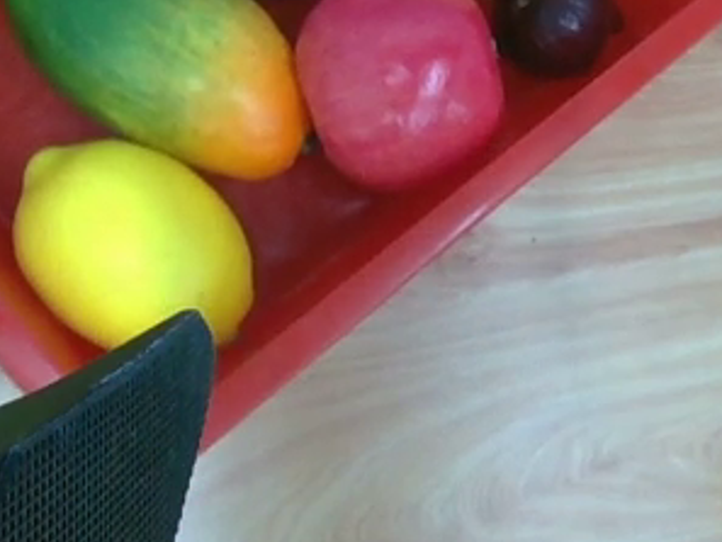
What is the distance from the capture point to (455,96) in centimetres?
32.9

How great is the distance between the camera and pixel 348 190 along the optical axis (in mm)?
389

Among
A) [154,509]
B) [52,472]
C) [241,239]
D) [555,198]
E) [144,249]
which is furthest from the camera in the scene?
[555,198]

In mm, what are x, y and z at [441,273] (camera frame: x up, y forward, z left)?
(-1, 401, -35)

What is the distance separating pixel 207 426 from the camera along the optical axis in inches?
12.18

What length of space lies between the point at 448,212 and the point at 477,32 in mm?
67

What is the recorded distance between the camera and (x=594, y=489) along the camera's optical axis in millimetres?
407

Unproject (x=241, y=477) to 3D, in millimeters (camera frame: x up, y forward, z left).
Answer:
(-80, 388, 45)

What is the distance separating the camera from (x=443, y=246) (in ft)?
1.055

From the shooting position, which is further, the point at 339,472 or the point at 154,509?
the point at 339,472

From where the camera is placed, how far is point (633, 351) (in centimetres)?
41.1

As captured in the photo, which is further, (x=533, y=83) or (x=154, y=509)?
(x=533, y=83)

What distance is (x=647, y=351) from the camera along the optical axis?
0.412 metres

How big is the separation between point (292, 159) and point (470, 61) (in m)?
0.076

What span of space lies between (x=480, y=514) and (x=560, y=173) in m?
0.149

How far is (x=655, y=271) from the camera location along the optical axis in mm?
414

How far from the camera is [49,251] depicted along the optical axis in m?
0.323

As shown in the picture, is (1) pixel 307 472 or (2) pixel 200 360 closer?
(2) pixel 200 360

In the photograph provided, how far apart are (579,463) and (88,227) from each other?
22.3cm

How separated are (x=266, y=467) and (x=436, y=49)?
0.178 m

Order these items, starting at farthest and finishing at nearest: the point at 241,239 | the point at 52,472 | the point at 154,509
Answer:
the point at 241,239 > the point at 154,509 > the point at 52,472

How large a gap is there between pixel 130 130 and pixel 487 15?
0.490ft

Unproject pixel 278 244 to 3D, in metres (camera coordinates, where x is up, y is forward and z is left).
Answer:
(0.011, 0.387, 0.032)
